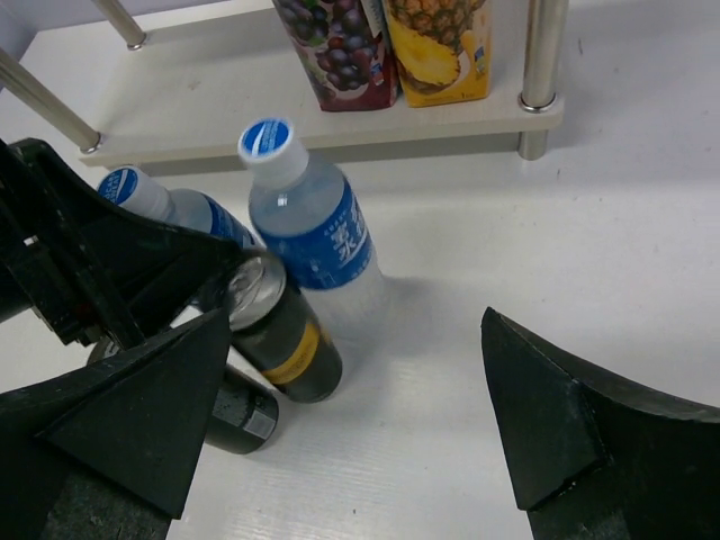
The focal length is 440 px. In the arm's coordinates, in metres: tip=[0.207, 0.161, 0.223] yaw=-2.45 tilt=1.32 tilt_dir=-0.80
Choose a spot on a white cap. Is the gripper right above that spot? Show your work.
White cap: at (271, 151)
Spot straight below the gripper: (442, 408)
Gap right in the picture: about -0.048 m
Gap up in the picture: about 0.093 m
Picture right, in the arm's axes = (cos(yaw), sin(yaw)) = (cos(-2.45), sin(-2.45)) = (-0.770, -0.638)
Picture up, in the arm's axes = (-sin(yaw), cos(yaw)) = (0.638, -0.770)
Move = gap right * picture right + gap up * picture up = -0.048 * (-0.770, -0.638) + 0.093 * (0.638, -0.770) = (0.096, -0.041) m
Target = tip + move = (0.207, 0.161) + (0.096, -0.041) = (0.303, 0.120) m
Length of the move = sqrt(0.096^2 + (-0.041)^2) = 0.104 m
Lined up (within 0.02 m)? 0.104 >= 0.02, so no
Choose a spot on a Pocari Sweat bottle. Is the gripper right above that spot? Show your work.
Pocari Sweat bottle: at (306, 214)
Spot straight below the gripper: (442, 408)
Gap right in the picture: about -0.045 m
Gap up in the picture: about 0.080 m
Picture right, in the arm's axes = (cos(yaw), sin(yaw)) = (cos(-2.45), sin(-2.45)) = (-0.770, -0.638)
Picture up, in the arm's axes = (-sin(yaw), cos(yaw)) = (0.638, -0.770)
Move = gap right * picture right + gap up * picture up = -0.045 * (-0.770, -0.638) + 0.080 * (0.638, -0.770) = (0.086, -0.033) m
Target = tip + move = (0.207, 0.161) + (0.086, -0.033) = (0.293, 0.128) m
Length of the move = sqrt(0.086^2 + (-0.033)^2) = 0.092 m
Lined up (within 0.02 m)? 0.092 >= 0.02, so no
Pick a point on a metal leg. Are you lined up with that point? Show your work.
Metal leg: at (28, 89)
Spot straight below the gripper: (442, 408)
Gap right in the picture: about -0.348 m
Gap up in the picture: about 0.275 m
Picture right, in the arm's axes = (cos(yaw), sin(yaw)) = (cos(-2.45), sin(-2.45)) = (-0.770, -0.638)
Picture up, in the arm's axes = (-sin(yaw), cos(yaw)) = (0.638, -0.770)
Move = gap right * picture right + gap up * picture up = -0.348 * (-0.770, -0.638) + 0.275 * (0.638, -0.770) = (0.443, 0.010) m
Target = tip + move = (0.207, 0.161) + (0.443, 0.010) = (0.650, 0.171) m
Length of the move = sqrt(0.443^2 + 0.010^2) = 0.443 m
Lined up (within 0.02 m)? 0.443 >= 0.02, so no
